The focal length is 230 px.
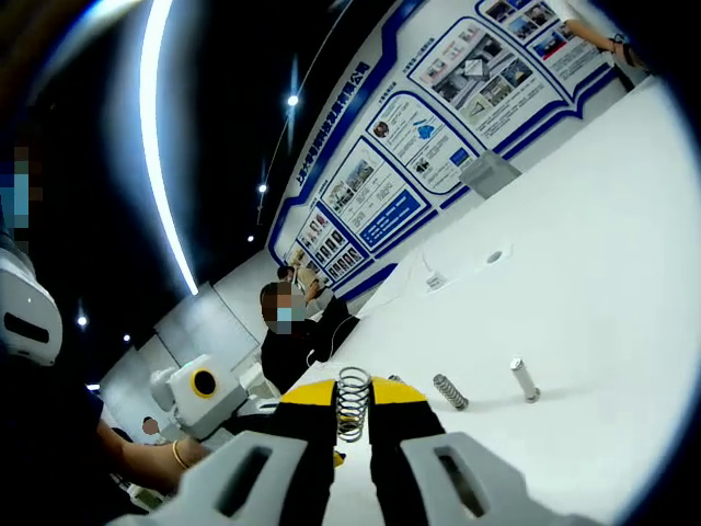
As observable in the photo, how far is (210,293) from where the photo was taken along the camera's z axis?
4.230 metres

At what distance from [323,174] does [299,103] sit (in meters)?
1.030

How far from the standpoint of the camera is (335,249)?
3.656 metres

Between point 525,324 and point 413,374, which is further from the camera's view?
point 413,374

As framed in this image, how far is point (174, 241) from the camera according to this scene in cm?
212.6

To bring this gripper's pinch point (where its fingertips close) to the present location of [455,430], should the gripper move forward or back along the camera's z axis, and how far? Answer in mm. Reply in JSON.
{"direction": "forward", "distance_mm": 61}

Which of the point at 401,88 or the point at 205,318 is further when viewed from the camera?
the point at 205,318

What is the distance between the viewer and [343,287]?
4.227m

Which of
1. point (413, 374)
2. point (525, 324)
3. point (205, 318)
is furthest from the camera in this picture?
point (205, 318)

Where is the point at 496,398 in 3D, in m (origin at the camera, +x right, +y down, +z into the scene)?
(0.149, 0.134, 0.181)

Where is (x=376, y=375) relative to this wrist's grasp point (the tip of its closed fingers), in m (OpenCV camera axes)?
(0.040, 0.150, 0.307)

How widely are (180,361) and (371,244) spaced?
430.0 centimetres

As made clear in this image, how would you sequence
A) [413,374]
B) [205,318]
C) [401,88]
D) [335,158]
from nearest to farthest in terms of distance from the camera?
[413,374], [401,88], [335,158], [205,318]

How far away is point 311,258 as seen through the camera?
4.201 metres

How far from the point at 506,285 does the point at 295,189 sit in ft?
11.432

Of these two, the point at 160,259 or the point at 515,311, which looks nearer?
the point at 515,311

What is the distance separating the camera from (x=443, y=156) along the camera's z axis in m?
1.883

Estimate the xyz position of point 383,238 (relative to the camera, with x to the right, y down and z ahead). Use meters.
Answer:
(0.382, -0.425, 2.969)

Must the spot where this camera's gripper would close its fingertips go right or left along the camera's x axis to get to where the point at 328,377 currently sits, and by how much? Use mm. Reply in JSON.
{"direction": "left", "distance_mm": 80}

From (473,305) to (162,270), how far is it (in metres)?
4.289

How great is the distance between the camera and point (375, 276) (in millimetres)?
3542

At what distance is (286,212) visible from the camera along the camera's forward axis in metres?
3.817

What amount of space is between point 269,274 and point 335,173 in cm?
314.8

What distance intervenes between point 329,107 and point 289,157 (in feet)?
3.445

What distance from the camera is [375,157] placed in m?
2.303

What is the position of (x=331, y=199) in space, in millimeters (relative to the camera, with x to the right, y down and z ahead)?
(-320, -977, 3060)

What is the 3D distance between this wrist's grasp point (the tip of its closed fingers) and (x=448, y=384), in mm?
136
